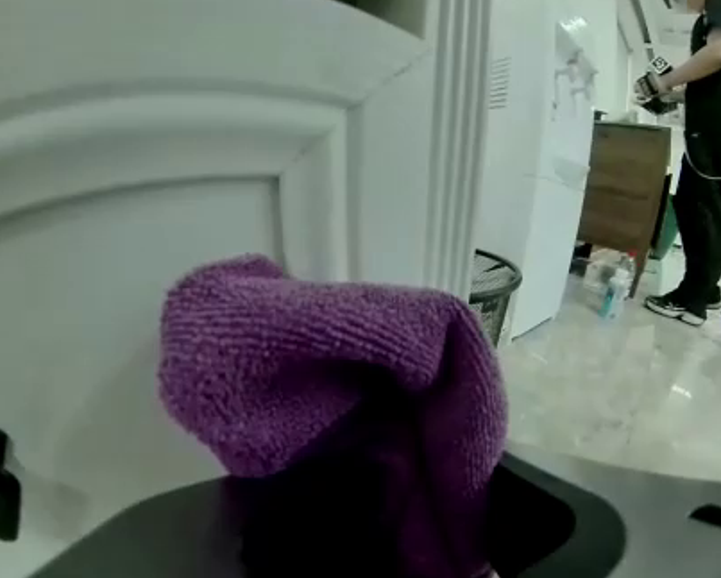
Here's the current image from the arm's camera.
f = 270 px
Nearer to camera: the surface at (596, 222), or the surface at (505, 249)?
The surface at (505, 249).

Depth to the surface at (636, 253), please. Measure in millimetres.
775 millimeters.

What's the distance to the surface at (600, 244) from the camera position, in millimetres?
914 millimeters.

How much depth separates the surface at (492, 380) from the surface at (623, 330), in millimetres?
520 millimeters.

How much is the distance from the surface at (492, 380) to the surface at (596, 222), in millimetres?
1359 millimeters.

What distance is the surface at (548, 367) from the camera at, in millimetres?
481 millimeters.

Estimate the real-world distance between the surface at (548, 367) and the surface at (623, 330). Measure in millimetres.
426 millimeters.

